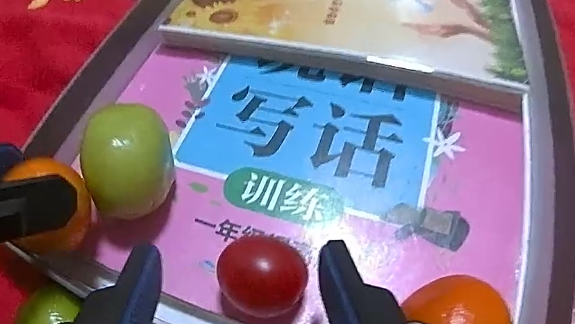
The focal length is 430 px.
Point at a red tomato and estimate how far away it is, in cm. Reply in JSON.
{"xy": [261, 274], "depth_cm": 13.1}
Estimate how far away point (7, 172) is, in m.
0.156
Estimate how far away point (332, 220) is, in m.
0.165
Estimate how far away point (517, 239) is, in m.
0.147
